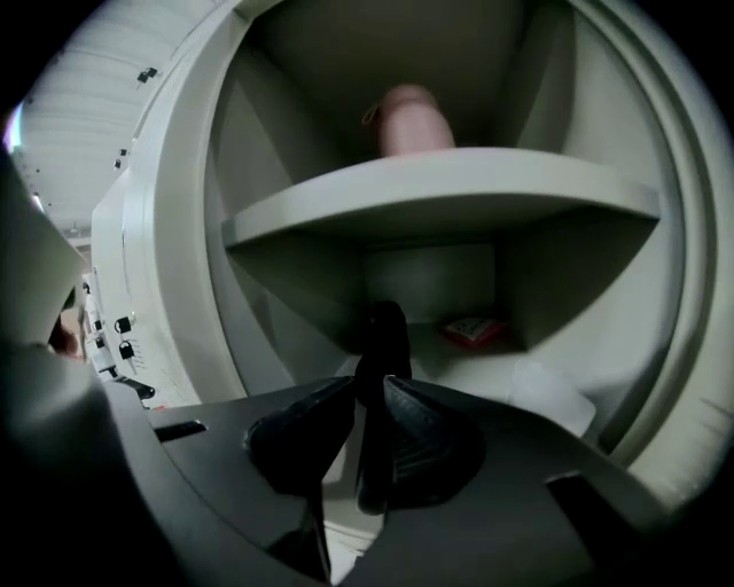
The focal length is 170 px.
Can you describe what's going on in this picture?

A wide-angle view looks into a pale compartment, which looks like a locker or cabinet, divided by a shelf. A pinkish rounded object sits on the shelf, with a red item and a whitish translucent item below it. Dark gripper fingers reach in from the bottom, and a row of similar pale doors with small black fittings runs off to the left.

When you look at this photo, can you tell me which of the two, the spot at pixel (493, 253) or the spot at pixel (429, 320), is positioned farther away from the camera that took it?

The spot at pixel (429, 320), by depth.

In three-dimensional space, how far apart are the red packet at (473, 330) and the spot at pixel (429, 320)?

approx 13.1 cm

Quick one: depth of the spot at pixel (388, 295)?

The camera is 44.7 cm from the spot at pixel (388, 295).

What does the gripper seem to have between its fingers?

A dark, elongated object

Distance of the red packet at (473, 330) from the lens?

About 31.8 cm from the camera.

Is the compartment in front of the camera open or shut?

It is open, with its inside in view.

